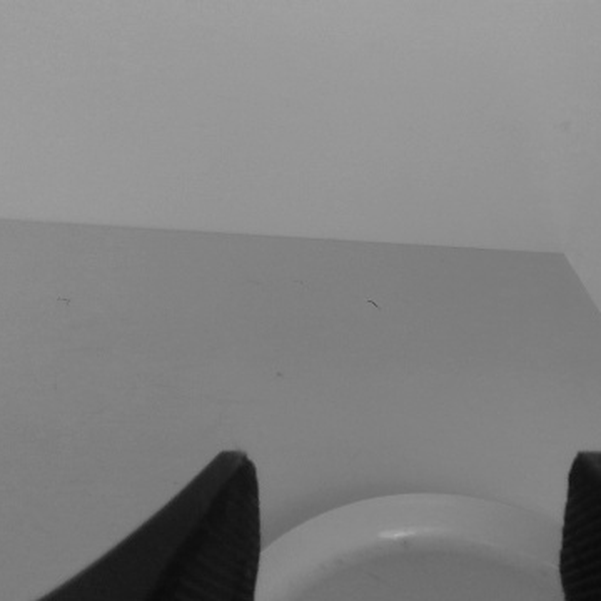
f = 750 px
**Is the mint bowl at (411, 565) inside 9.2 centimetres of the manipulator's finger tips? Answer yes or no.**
No

